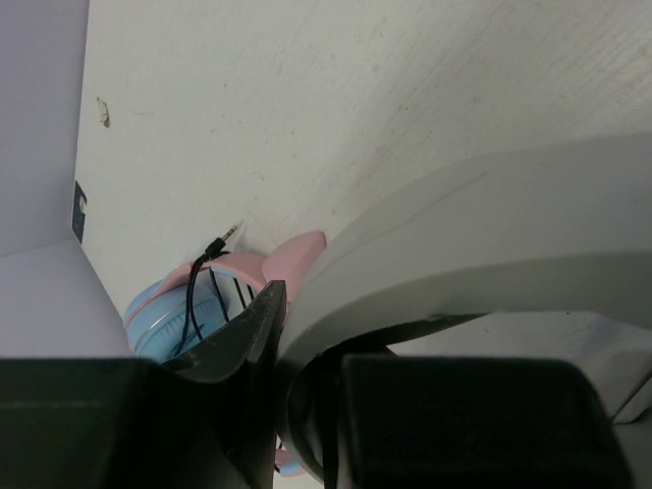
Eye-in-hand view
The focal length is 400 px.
### Could you estimate how far point (x=99, y=354) is from the camera? In cm, please. Format: JSON
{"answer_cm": 54.9}

### Is point (x=80, y=348) nearer the camera than point (x=70, y=53), or is it the reverse? Format: JSON
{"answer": "point (x=70, y=53)"}

### Range to point (x=195, y=149)? In cm, please. Format: JSON
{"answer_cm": 31.6}

### I want to know how far point (x=132, y=217) is from the camera. In cm, please. Format: JSON
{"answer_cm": 43.5}

### Taking depth into account, what's the distance between point (x=361, y=60) and point (x=80, y=348)? In cm, please. Format: JSON
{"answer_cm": 54.0}

### Point (x=369, y=68) is how far from the camera? In cm, please. Format: JSON
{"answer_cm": 19.4}

